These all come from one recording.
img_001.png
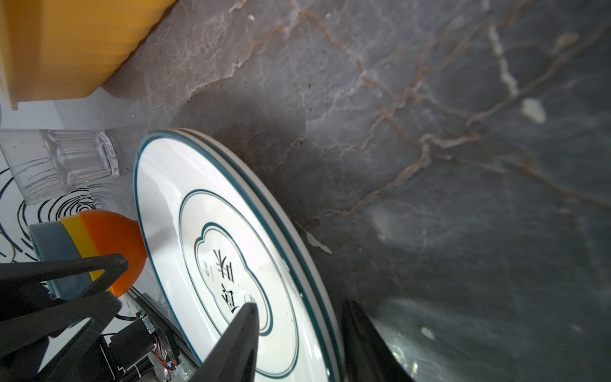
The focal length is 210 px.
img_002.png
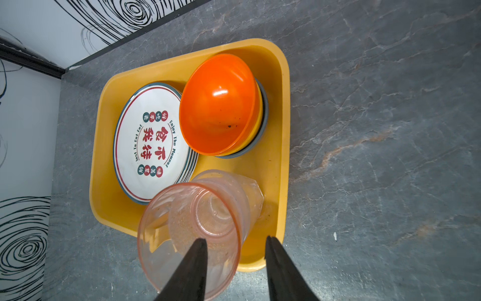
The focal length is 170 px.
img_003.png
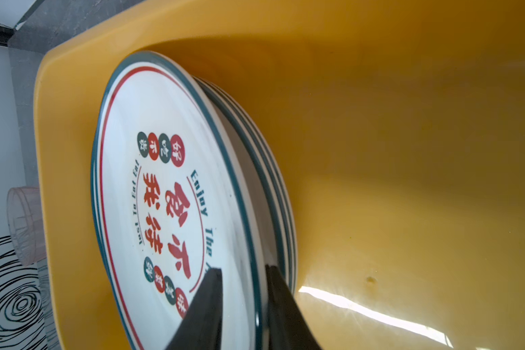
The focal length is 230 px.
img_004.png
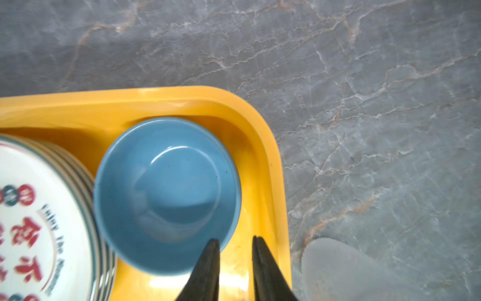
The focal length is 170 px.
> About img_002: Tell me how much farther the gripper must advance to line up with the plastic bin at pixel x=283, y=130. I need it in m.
0.102
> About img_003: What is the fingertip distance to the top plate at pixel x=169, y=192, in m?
0.076
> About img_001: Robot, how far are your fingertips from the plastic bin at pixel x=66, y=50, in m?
0.185
